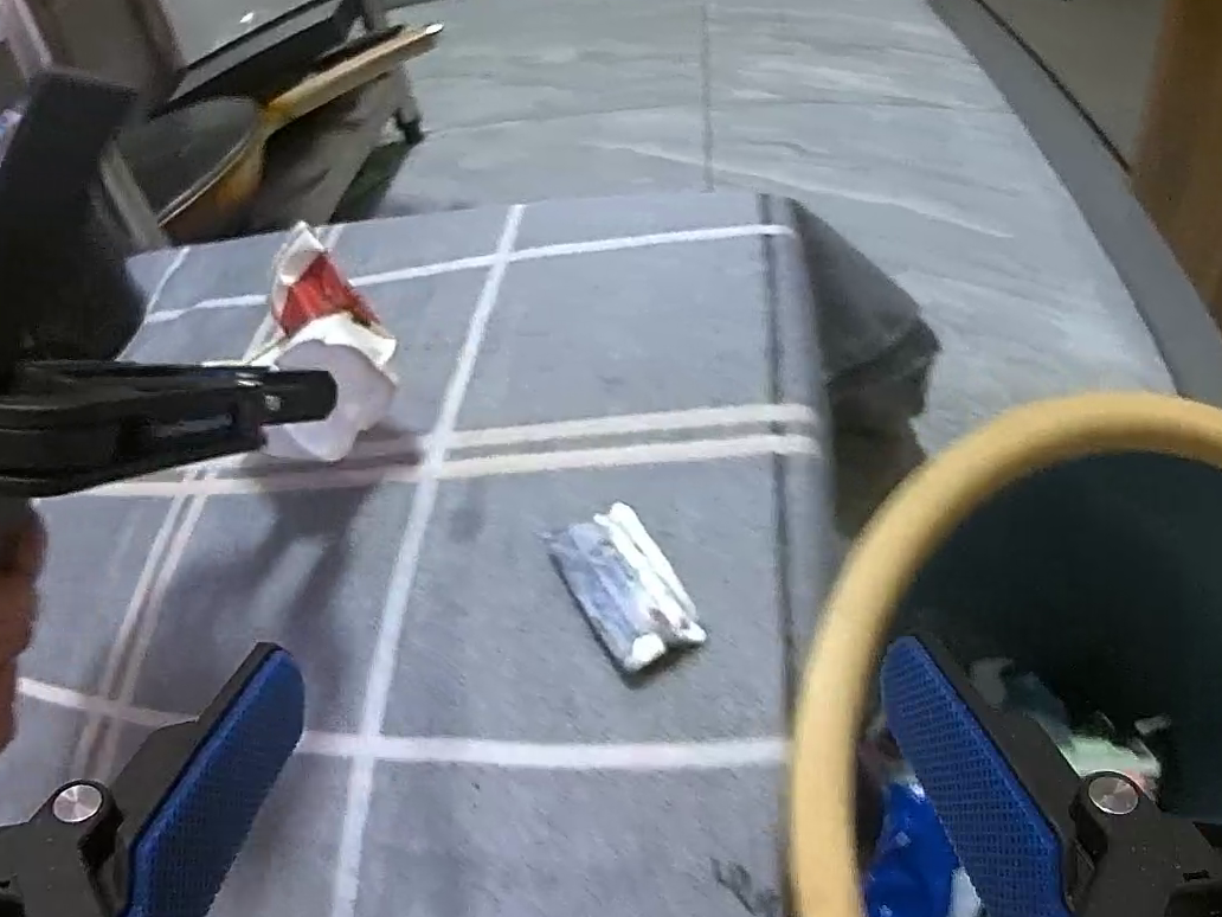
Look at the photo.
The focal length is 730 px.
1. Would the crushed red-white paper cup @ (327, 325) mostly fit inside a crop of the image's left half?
yes
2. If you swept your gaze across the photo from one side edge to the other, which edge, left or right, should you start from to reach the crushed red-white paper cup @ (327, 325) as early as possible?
left
